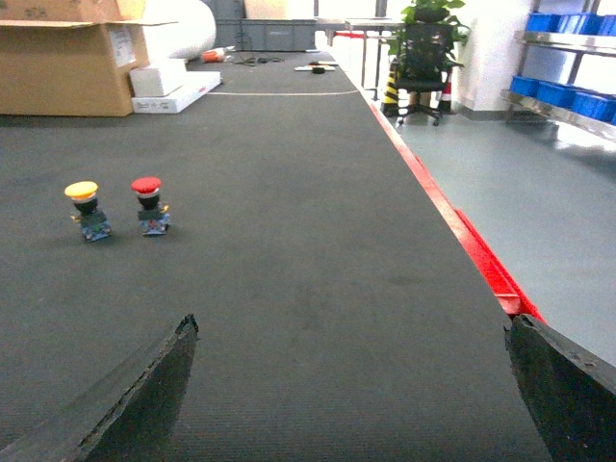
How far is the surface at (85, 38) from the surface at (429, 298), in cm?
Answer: 114
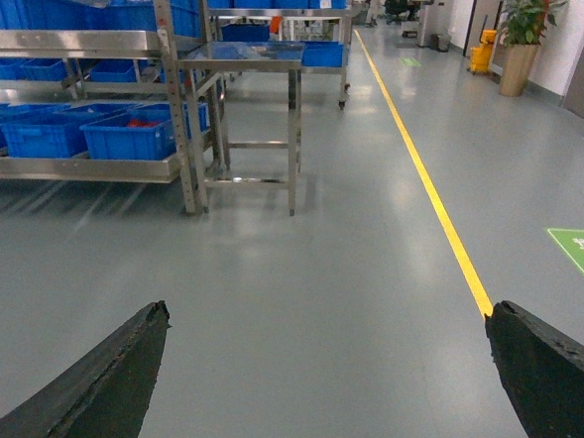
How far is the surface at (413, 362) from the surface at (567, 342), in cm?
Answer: 134
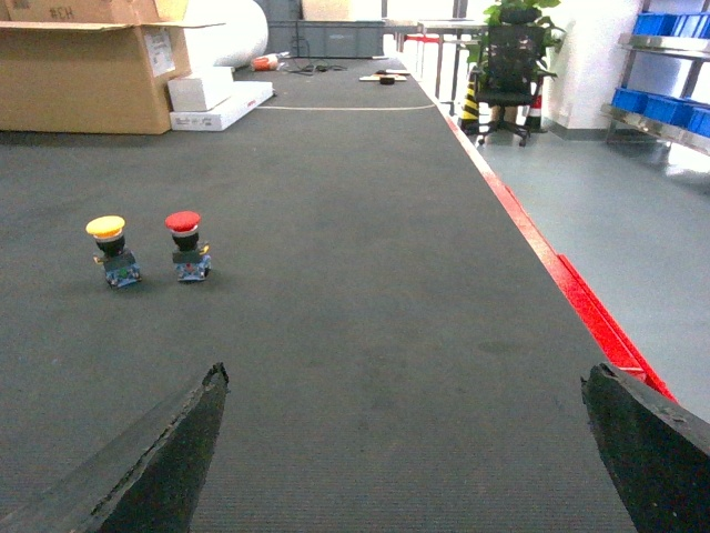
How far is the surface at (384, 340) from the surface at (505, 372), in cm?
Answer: 12
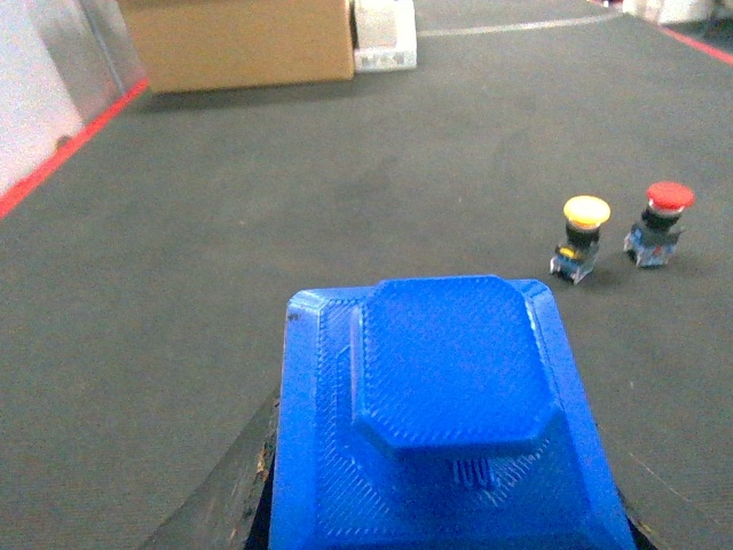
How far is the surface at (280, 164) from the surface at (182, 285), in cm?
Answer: 30
